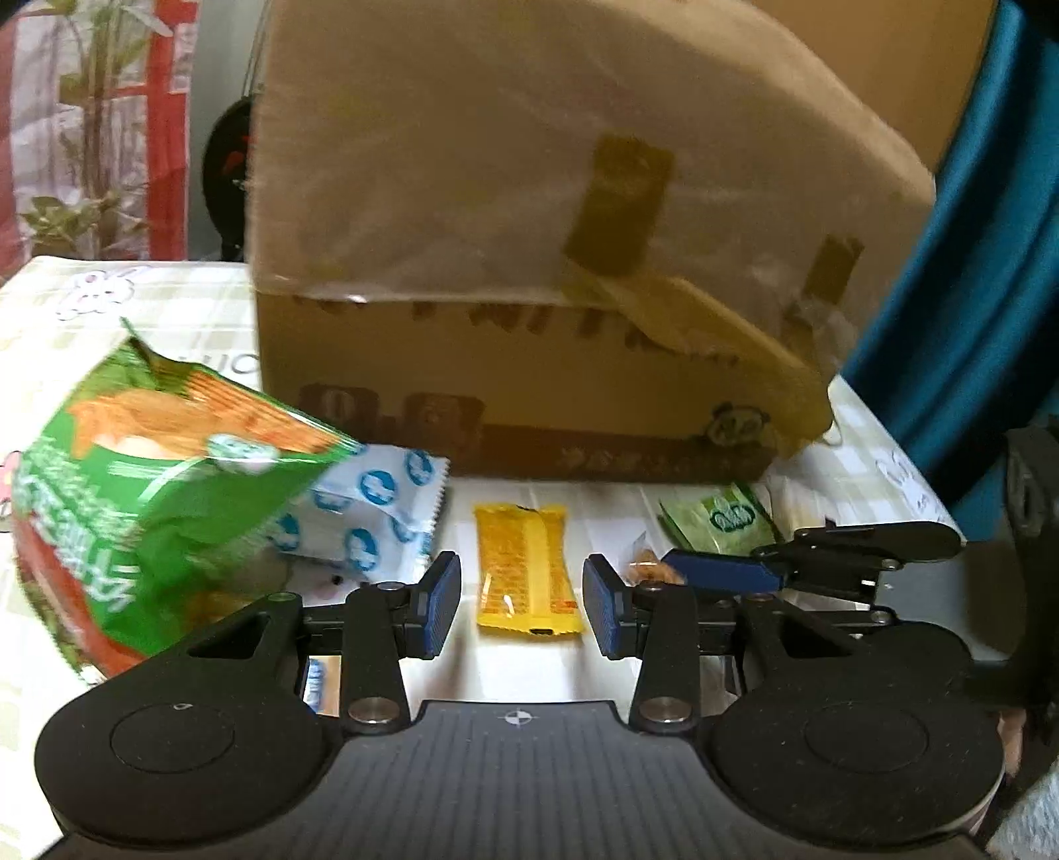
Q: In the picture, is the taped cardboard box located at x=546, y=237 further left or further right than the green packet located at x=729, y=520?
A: left
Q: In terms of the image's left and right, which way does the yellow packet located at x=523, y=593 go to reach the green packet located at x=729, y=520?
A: right
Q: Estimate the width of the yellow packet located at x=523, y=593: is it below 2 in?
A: yes
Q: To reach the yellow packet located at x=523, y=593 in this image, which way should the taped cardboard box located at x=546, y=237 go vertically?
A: down
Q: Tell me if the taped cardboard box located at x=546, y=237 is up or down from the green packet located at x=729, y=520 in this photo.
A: up
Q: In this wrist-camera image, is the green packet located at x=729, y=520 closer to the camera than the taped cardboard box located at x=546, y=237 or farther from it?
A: farther
